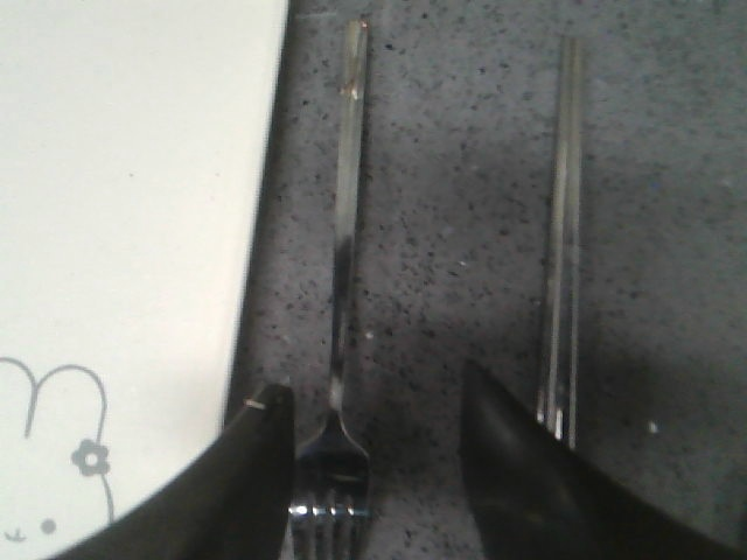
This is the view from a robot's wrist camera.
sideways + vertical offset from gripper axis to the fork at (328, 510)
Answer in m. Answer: 0.016 m left, 0.062 m down
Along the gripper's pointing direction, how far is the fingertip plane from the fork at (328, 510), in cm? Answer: 4.3 cm
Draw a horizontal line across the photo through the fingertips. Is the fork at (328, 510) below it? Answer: yes
